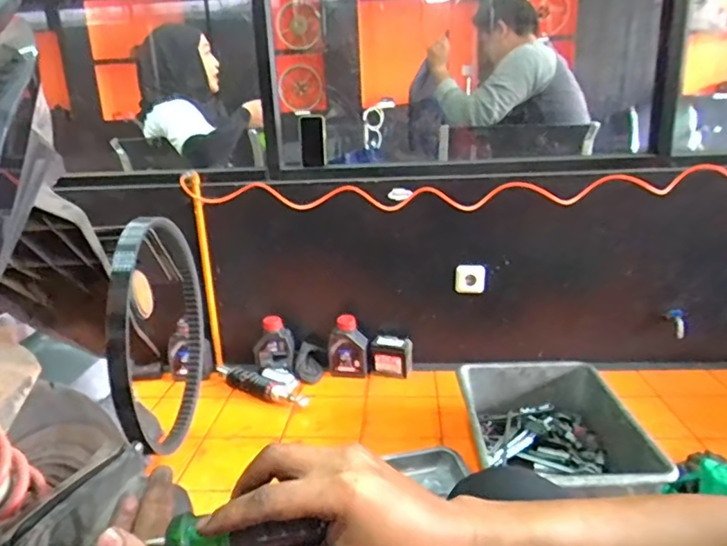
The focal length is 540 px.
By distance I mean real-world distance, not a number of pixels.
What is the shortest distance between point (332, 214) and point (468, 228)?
38.8cm

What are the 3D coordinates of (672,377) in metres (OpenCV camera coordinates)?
(0.885, 0.300, 1.536)

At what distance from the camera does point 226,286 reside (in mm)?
1724

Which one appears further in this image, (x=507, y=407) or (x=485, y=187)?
(x=485, y=187)

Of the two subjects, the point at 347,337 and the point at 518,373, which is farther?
the point at 347,337

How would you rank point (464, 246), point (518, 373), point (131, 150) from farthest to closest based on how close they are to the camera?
point (131, 150), point (464, 246), point (518, 373)

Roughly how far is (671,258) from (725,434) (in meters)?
0.484

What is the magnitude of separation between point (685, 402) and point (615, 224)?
0.527 m

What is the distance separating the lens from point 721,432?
1.429m

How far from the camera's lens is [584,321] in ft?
5.452

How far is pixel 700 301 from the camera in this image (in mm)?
1571

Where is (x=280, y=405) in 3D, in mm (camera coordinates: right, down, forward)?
(-229, 363, 1469)

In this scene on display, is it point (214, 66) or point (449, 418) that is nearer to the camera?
point (449, 418)

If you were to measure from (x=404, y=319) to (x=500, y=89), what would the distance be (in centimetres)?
78.9

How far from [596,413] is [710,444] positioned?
0.268 m

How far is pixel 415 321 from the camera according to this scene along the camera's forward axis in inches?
68.71

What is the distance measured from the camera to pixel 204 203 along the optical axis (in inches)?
60.46

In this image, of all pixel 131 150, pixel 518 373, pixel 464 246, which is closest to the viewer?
pixel 518 373

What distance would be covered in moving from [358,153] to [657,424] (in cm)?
126.9

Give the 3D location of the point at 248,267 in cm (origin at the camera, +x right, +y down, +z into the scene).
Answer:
(-36.2, -1.6, 169.3)

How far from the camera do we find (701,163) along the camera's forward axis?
142.4cm

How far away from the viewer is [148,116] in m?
1.790

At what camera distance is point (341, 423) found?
141.9 cm
